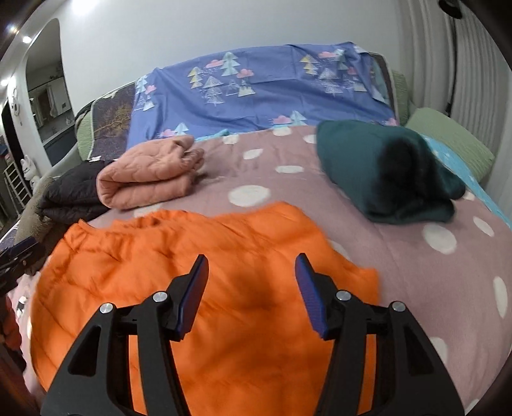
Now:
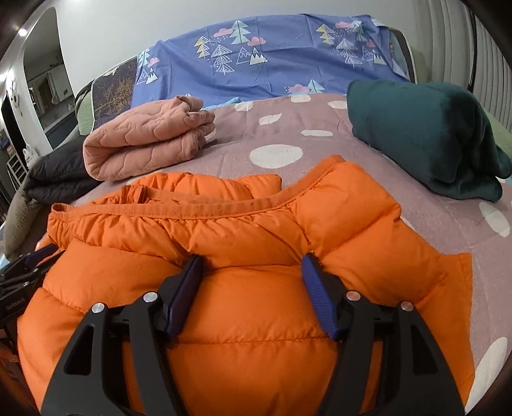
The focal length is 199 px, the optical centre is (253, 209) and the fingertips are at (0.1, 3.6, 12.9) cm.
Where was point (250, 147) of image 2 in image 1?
[230, 186]
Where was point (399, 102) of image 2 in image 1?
[349, 147]
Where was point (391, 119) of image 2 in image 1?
[342, 161]
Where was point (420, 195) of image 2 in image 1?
[355, 224]
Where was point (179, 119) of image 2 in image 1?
[176, 165]
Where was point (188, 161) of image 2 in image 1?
[182, 197]
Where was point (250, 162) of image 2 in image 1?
[228, 201]
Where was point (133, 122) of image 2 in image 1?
[139, 163]
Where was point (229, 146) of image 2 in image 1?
[214, 185]
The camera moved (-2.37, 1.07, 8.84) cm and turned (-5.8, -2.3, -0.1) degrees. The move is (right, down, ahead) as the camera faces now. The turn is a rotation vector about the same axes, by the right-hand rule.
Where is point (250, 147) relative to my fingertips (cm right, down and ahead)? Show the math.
Match in image 1: (230, 186)
Lens distortion: too large to triangulate
Estimated depth ≈ 27.5 cm
Right of the camera ≈ -0.4 cm
Down from the camera ≈ -8.9 cm
From the fingertips = (right, down, depth) − fingertips = (-0.4, -8.9, 27.5) − (0.1, 3.6, 12.9) = (-0.5, -12.5, 14.6) cm
Would closing now pinch that exact spot? no
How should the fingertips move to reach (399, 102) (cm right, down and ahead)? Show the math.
Match in image 1: (349, 147)
Lens distortion: too large to triangulate
Estimated depth ≈ 17.4 cm
Right of the camera ≈ 18.9 cm
Down from the camera ≈ -13.8 cm
From the fingertips = (right, down, depth) − fingertips = (18.9, -13.8, 17.4) − (0.1, 3.6, 12.9) = (18.8, -17.4, 4.5) cm
Would closing now pinch that exact spot? no
